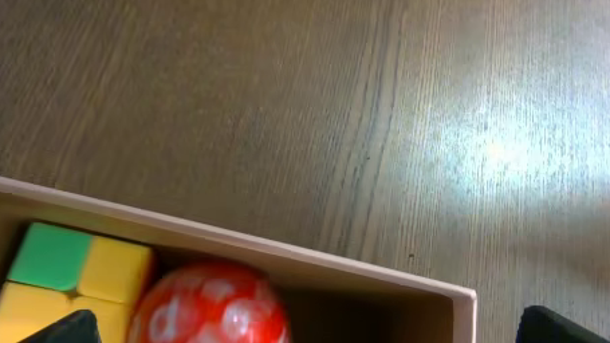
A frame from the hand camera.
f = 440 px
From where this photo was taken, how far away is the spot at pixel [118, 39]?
0.276 meters.
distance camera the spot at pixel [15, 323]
0.170 meters.
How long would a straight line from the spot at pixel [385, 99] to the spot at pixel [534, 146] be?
0.117 meters.
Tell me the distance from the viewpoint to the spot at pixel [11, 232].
0.197 meters.
